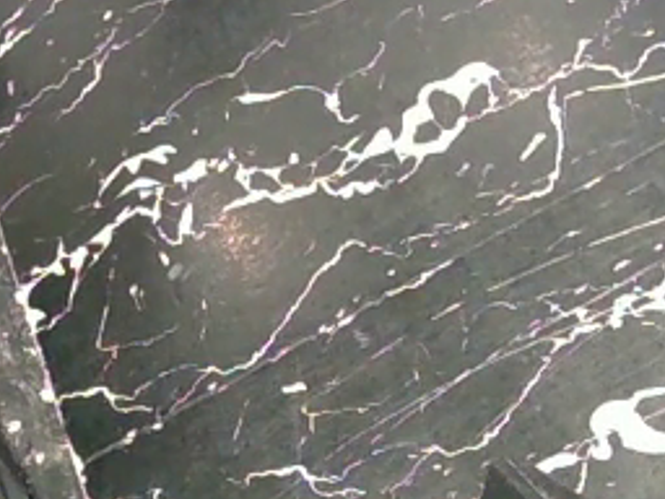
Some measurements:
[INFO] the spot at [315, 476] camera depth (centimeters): 34
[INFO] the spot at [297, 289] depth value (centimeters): 37
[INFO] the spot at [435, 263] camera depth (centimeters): 35
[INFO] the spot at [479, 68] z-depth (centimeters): 37
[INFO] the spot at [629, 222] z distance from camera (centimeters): 33
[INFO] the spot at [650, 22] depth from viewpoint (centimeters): 36
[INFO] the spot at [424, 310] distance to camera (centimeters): 35
